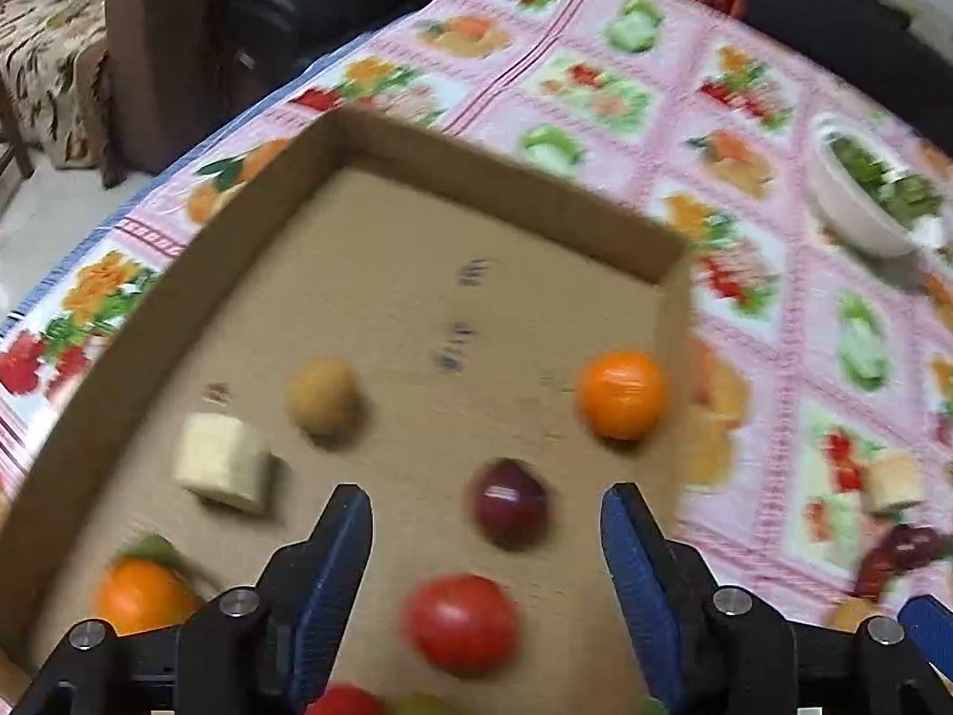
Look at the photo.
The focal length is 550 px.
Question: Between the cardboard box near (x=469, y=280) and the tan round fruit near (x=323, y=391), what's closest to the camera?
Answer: the tan round fruit

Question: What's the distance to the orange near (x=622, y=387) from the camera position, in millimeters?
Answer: about 208 mm

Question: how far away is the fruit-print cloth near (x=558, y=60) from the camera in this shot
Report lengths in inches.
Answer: about 16.2 in

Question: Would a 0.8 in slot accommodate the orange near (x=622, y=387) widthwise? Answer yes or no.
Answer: no

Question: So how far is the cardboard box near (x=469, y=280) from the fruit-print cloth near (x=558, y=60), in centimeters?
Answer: about 27.1 cm

